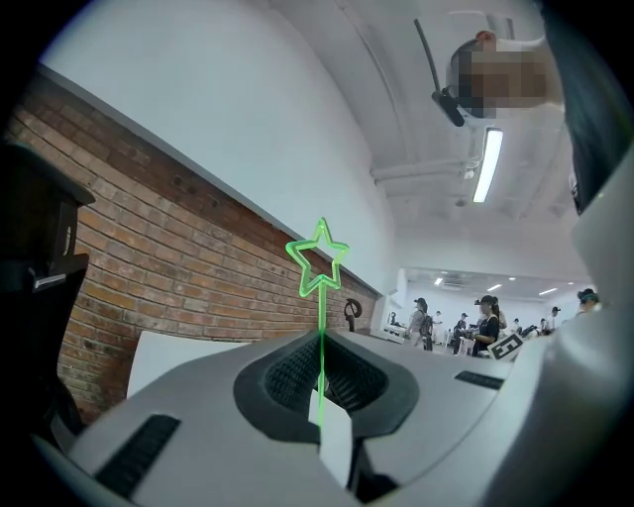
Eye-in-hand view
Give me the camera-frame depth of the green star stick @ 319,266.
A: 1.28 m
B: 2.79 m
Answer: A
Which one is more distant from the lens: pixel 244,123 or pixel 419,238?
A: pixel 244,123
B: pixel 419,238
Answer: B
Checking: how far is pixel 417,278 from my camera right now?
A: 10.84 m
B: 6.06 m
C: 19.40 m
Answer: B
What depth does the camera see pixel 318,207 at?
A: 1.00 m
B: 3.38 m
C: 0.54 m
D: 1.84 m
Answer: A
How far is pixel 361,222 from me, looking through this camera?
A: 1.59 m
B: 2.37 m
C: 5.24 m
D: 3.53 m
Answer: A
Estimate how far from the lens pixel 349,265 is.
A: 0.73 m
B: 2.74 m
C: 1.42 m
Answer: C
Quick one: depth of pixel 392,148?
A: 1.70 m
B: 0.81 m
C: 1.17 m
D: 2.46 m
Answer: A
